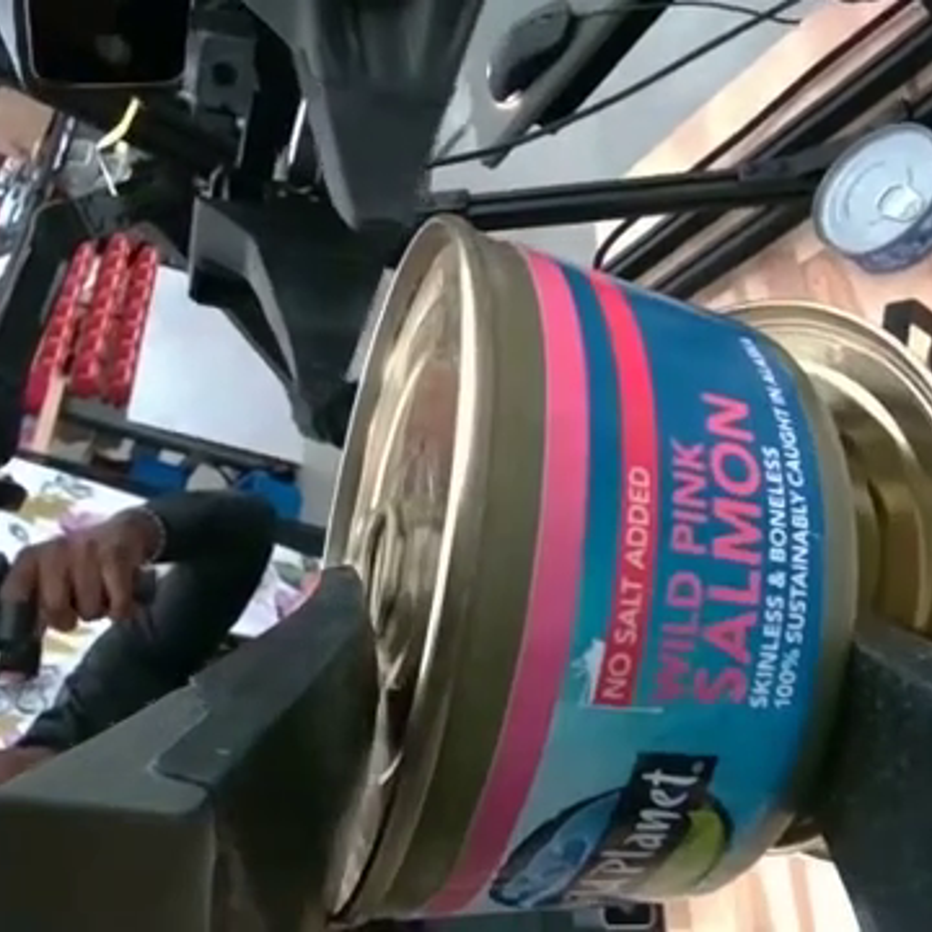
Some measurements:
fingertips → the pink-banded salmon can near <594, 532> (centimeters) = 3.2
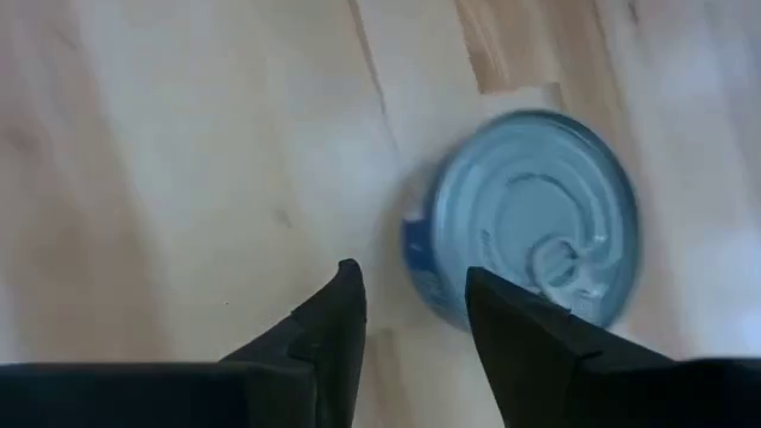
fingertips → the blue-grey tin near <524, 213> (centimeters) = 5.1
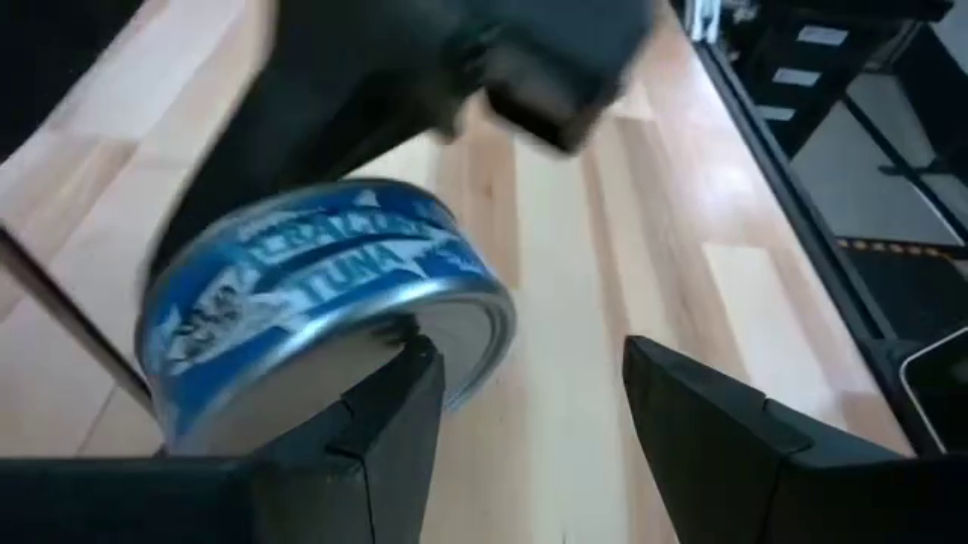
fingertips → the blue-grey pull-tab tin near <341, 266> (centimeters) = 4.8
